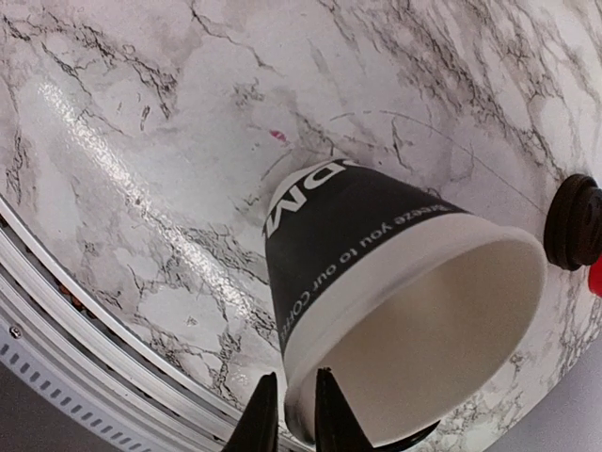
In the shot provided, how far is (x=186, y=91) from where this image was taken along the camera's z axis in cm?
14.7

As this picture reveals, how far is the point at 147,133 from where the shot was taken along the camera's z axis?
150mm

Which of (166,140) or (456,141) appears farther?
(456,141)

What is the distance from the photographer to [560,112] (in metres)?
0.19

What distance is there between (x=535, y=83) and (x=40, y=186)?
0.34 m

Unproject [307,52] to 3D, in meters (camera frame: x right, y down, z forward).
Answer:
(0.007, -0.088, 0.152)

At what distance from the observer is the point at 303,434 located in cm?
8.2

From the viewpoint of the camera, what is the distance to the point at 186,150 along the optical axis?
156 millimetres

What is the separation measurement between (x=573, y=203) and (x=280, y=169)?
0.24 meters

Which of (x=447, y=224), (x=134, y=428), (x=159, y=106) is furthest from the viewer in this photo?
(x=134, y=428)

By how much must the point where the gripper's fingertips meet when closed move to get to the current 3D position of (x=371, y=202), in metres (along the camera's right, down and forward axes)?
(0.022, -0.058, 0.003)

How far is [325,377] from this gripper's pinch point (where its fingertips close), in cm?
1.3

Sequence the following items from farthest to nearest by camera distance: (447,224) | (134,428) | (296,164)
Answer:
(134,428)
(296,164)
(447,224)

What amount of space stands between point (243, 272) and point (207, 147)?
72 mm

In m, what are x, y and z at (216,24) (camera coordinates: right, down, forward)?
(-0.038, -0.100, 0.140)

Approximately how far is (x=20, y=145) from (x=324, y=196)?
0.556ft

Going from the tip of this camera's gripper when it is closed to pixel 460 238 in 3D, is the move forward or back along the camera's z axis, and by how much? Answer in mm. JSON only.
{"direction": "back", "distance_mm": 24}

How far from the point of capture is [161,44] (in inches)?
5.40

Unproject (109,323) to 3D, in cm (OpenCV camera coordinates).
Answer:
(-11.7, 6.3, 17.7)

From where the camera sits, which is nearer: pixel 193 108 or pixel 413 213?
pixel 413 213

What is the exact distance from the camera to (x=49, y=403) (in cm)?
18.9

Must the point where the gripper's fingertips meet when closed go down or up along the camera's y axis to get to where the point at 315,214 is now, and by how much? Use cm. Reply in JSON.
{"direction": "up", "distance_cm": 5.5}

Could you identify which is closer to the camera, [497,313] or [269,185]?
[497,313]

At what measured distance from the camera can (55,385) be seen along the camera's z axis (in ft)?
0.61

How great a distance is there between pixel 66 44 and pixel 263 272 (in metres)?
0.17

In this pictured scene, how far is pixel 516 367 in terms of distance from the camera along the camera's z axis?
281 mm

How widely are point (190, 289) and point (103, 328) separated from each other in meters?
0.07
